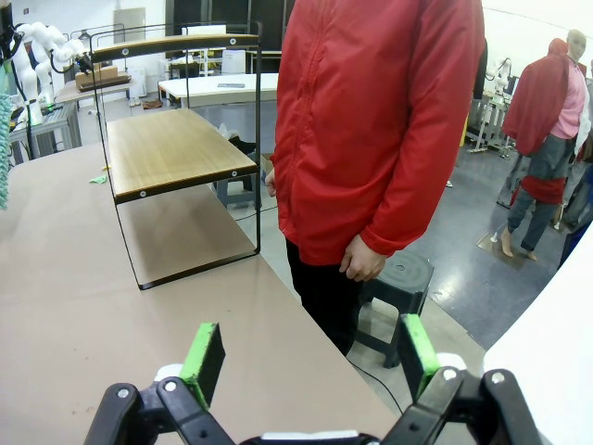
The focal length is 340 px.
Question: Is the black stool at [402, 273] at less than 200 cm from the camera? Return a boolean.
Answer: True

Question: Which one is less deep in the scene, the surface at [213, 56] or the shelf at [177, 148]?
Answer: The shelf at [177, 148]

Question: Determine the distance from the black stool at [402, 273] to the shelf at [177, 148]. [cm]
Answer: 99.3 cm

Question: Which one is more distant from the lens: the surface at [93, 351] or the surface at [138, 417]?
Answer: The surface at [93, 351]

